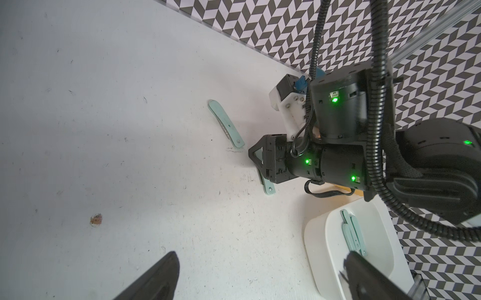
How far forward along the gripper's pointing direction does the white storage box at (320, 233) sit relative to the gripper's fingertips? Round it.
16 cm
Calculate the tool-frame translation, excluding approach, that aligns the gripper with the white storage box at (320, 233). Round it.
12 cm right, 17 cm down
